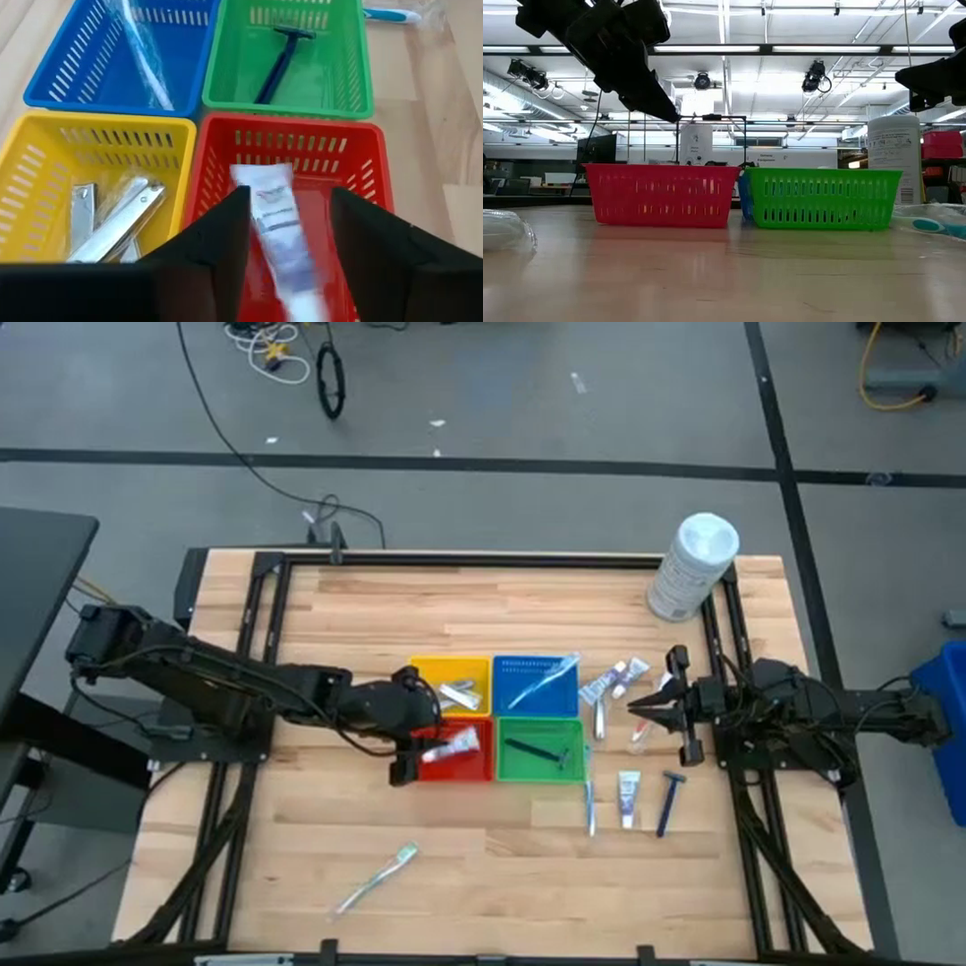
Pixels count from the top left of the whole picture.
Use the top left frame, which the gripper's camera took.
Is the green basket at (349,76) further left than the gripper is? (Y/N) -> N
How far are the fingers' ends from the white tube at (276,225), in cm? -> ~7.8 cm
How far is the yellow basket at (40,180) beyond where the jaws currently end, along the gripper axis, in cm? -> ~9.0 cm
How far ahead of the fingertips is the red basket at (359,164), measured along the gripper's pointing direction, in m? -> ~0.097 m
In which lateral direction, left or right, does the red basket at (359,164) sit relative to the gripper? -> Right
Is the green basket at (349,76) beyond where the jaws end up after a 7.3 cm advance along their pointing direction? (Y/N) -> Y
